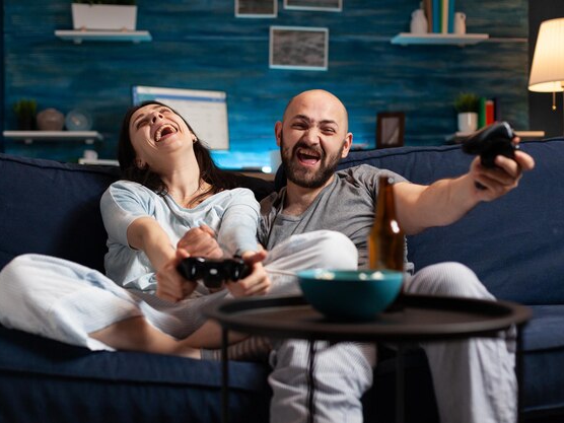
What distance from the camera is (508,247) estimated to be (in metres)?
2.13

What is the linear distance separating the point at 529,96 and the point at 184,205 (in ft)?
11.3

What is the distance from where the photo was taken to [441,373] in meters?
1.46

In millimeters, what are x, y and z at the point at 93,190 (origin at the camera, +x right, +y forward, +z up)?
(-550, 2162, 62)

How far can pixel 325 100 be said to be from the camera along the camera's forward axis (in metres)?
2.14

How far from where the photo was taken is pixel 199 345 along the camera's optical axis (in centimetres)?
167

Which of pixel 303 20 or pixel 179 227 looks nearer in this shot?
pixel 179 227

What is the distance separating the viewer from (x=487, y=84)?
4875 millimetres

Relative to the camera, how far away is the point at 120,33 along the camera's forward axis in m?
4.45

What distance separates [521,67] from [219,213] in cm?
346

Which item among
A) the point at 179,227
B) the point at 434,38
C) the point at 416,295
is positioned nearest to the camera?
the point at 416,295

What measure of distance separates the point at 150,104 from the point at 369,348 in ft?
3.73

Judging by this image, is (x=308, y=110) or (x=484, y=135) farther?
(x=308, y=110)

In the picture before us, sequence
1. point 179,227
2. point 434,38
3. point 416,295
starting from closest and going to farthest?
point 416,295, point 179,227, point 434,38

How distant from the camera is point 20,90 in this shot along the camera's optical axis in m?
4.65

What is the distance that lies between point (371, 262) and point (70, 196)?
44.7 inches

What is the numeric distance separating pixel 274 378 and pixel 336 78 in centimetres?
355

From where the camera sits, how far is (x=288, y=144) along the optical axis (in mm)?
2129

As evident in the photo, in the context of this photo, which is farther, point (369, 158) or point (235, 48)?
point (235, 48)

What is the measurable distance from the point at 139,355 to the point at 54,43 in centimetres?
354

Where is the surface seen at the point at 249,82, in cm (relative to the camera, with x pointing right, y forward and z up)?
(-21, 478, 83)

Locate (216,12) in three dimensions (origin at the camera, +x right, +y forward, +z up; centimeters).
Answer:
(-42, 473, 127)

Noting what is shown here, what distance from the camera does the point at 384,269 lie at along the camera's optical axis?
1258mm
